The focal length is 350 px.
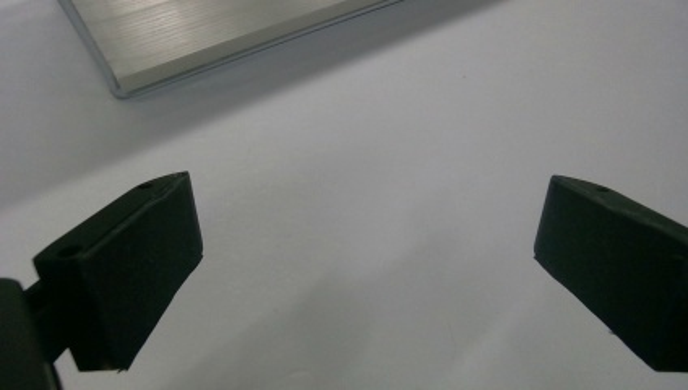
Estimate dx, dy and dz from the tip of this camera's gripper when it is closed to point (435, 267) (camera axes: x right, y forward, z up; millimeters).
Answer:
(29, 39, -29)

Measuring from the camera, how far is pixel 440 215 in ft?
0.544

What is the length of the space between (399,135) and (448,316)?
0.326 feet

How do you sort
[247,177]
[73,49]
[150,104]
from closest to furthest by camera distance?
[247,177], [150,104], [73,49]

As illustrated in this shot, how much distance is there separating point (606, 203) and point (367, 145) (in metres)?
0.127

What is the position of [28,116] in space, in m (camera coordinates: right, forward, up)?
(-0.174, 0.192, 0.044)

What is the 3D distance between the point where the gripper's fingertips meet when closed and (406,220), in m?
0.056

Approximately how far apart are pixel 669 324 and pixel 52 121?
0.261 m

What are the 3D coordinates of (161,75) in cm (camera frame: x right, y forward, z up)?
(-10.6, 20.3, 6.9)

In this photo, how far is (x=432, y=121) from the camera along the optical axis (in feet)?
0.669

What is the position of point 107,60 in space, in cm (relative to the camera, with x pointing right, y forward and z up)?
(-13.6, 20.2, 7.8)

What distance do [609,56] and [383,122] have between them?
183 millimetres

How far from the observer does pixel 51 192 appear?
164 millimetres

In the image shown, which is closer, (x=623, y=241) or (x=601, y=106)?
(x=623, y=241)

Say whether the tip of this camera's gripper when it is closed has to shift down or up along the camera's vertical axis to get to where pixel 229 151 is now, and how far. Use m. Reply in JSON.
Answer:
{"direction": "up", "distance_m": 0.025}

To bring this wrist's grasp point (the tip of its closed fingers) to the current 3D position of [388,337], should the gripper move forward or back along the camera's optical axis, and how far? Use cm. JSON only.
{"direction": "forward", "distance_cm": 2.1}

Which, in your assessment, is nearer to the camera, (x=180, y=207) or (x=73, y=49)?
(x=180, y=207)

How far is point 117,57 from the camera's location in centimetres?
20.3

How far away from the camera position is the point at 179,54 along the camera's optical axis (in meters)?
0.206

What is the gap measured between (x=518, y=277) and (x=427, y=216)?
0.150 ft

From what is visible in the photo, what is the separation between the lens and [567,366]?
12.9cm

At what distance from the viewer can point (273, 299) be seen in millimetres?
139

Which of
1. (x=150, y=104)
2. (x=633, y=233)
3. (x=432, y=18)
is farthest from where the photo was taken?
(x=432, y=18)

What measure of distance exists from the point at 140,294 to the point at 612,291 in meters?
0.097

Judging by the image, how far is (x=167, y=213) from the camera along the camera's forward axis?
0.263 ft

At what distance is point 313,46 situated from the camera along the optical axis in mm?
241

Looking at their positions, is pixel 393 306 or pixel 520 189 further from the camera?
pixel 520 189
